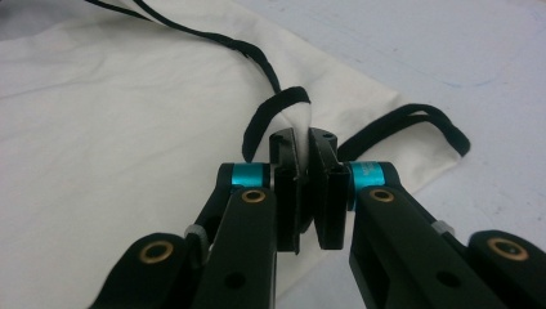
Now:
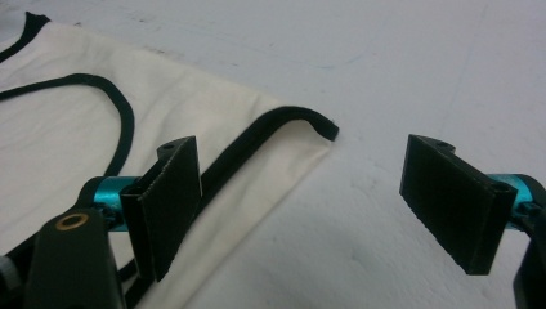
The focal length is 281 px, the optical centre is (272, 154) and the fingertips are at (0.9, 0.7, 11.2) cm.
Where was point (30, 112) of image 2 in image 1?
[170, 59]
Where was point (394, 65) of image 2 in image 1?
[527, 98]
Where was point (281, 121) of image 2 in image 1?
[414, 120]
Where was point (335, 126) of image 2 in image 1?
[468, 142]
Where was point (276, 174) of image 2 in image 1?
[402, 172]
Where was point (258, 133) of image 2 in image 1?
[392, 123]
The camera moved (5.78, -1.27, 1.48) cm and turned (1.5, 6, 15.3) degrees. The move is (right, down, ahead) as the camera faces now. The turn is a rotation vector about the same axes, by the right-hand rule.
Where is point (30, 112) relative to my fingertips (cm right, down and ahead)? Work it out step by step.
Same point in image 1: (170, 59)
Lens distortion: small
With the camera's turn undone = (170, 59) rotated by (-1.5, -6, -15.3) degrees = (115, 98)
Disparity in x = 115 - 30 = 85 px
Pixels from centre = 115 - 272 = -157 px
Depth = (focal length × move right - pixels from centre × move ahead) / disparity = (281 × 5.78 - (-157) × 1.48) / 85 = (1624.18 - (-232.36)) / 85 = 1856.54 / 85 = 21.8 cm
Right of the camera ≈ -19.0 cm
Down from the camera ≈ -3.3 cm
Offset = (right, down, depth) - fingertips = (-19.0, -3.3, 21.8) - (0.9, 0.7, 11.2) = (-19.9, -4.0, 10.6) cm
Between the fingers? no
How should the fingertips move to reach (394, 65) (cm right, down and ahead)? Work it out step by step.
Same point in image 1: (527, 98)
Lens distortion: small
With the camera's turn undone = (527, 98) rotated by (-1.5, -6, -15.3) degrees = (456, 54)
Disparity in x = 456 - 394 = 62 px
Pixels from centre = 456 - 272 = 184 px
Depth = (focal length × move right - pixels from centre × move ahead) / disparity = (281 × 5.78 - 184 × 1.48) / 62 = (1624.18 - 272.32) / 62 = 1351.86 / 62 = 21.8 cm
Right of the camera = (x - centre x) × depth / focal length = (394 - 272) × 21.8 / 281 = 9.5 cm
Down from the camera = (y - centre y) × depth / focal length = (65 - 154) × 21.8 / 281 = -6.9 cm
Offset = (right, down, depth) - fingertips = (9.5, -6.9, 21.8) - (0.9, 0.7, 11.2) = (8.6, -7.6, 10.6) cm
Between the fingers? no
